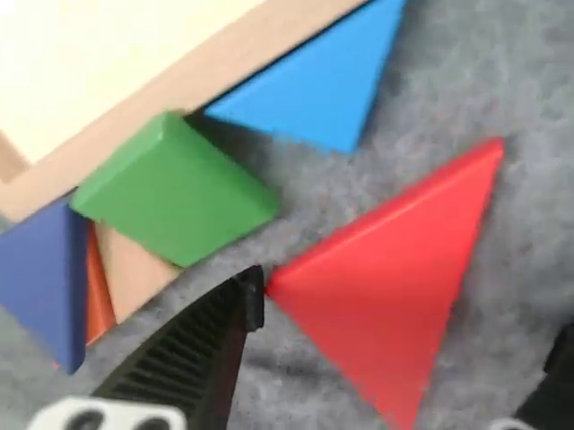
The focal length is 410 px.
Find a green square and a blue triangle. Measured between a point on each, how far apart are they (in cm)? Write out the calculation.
Green square: at (170, 192), depth ≈ 9.7 cm
Blue triangle: at (314, 96), depth ≈ 8.7 cm
Difference across the image ≈ 3.9 cm
Depth difference = 9.7 − 8.7 = 1.0 cm
Straight-line distance = √(difference across the image² + depth difference²) = √(3.9² + 1.0²) = 4.0 cm
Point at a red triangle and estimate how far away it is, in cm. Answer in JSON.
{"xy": [371, 293], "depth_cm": 11.1}
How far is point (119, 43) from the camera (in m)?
0.091
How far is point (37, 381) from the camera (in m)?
0.167
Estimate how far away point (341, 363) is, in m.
0.127
